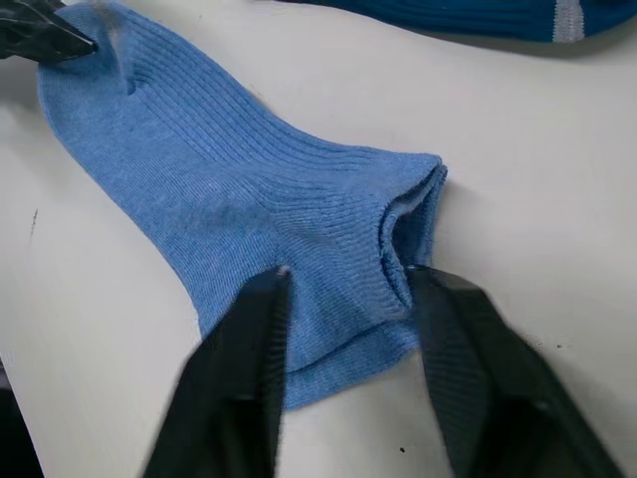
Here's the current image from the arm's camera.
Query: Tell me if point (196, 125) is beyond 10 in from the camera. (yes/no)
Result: no
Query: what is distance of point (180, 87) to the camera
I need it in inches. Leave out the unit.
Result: 7.1
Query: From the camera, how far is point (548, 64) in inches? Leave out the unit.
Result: 5.5
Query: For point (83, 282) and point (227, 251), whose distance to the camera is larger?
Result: point (83, 282)
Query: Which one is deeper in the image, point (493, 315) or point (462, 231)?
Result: point (462, 231)
